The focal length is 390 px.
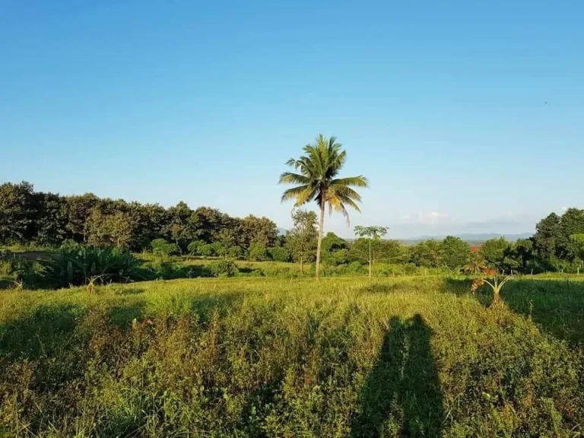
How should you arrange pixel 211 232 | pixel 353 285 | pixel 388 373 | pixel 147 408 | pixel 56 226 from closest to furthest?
pixel 147 408, pixel 388 373, pixel 353 285, pixel 56 226, pixel 211 232

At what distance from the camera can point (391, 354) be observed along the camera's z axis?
5418mm

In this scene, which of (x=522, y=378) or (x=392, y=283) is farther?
(x=392, y=283)

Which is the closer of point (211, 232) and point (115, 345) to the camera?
point (115, 345)

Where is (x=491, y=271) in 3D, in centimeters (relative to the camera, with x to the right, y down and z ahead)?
(440, 117, 866)

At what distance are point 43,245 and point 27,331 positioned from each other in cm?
3105

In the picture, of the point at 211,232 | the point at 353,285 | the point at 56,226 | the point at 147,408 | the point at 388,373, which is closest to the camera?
the point at 147,408

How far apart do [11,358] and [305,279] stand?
16320 mm

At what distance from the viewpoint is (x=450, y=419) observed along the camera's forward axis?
3.79m

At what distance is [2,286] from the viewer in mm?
14508

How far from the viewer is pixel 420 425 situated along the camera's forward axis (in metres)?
3.52

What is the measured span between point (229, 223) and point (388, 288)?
40.7 meters

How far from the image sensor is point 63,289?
1346 cm

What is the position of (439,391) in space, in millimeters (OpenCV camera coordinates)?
(1599, 1880, 4266)

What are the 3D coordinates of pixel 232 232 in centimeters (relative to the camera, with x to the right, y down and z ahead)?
(-709, 158, 4659)

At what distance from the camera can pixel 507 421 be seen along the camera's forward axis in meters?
3.58

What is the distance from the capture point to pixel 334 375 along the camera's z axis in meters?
4.86

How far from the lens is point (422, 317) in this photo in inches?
287

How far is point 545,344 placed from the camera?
5.15 meters

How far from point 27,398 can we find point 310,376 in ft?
9.79

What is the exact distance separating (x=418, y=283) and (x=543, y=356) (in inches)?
374

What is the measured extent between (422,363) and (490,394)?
3.38 feet

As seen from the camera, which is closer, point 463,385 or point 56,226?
point 463,385
